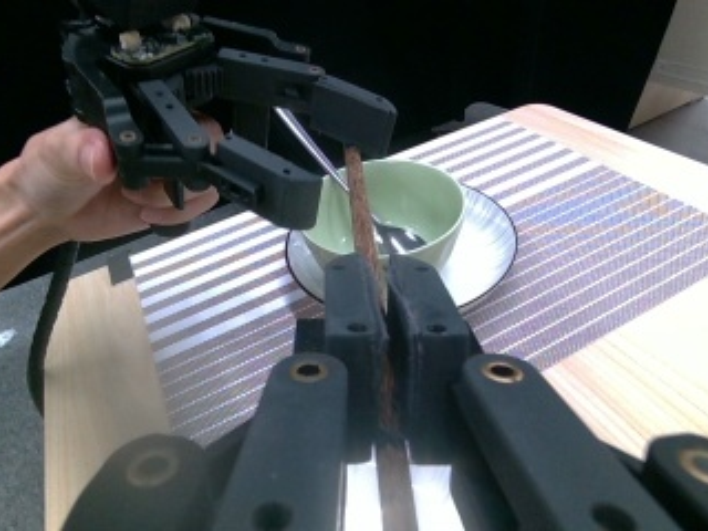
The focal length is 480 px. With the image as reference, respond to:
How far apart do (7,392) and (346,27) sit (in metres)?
1.302

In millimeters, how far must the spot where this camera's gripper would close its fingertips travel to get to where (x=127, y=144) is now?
106

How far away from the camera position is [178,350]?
0.360m

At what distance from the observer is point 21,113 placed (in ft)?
3.253

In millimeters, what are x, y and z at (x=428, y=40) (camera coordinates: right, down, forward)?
(227, -690, 1481)

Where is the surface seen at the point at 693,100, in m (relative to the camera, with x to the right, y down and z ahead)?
(1.325, -0.644, 1.921)

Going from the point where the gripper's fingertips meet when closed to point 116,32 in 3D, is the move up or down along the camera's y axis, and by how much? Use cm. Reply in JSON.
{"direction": "up", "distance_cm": 10.4}

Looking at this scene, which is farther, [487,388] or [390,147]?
[390,147]

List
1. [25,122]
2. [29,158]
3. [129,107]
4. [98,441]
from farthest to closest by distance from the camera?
[25,122], [98,441], [29,158], [129,107]

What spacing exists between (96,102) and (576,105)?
1.549 meters

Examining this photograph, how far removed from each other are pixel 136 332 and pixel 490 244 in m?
0.294

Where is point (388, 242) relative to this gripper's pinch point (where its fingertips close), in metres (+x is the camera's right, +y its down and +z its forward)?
(0.022, -0.024, 0.258)

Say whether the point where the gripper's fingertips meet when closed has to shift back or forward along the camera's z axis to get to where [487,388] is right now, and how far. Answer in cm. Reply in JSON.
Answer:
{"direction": "back", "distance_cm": 4.7}

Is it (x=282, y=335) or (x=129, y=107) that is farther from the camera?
(x=282, y=335)

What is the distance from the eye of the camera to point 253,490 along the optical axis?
4.8cm

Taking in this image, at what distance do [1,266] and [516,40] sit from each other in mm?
1632

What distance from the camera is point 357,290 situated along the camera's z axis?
91 millimetres

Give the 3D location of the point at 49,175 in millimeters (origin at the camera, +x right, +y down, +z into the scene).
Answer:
(-144, -42, 219)

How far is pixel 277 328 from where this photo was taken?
36.4 centimetres

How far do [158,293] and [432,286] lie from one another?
373mm

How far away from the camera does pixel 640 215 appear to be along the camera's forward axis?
41.8cm

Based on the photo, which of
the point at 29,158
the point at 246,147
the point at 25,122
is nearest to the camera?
the point at 246,147

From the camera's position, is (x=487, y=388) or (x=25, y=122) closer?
(x=487, y=388)

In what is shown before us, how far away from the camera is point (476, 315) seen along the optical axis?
0.354 m

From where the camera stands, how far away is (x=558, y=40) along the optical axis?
4.633ft

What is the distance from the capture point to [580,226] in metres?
0.417

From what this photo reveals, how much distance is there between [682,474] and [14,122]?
1.257 m
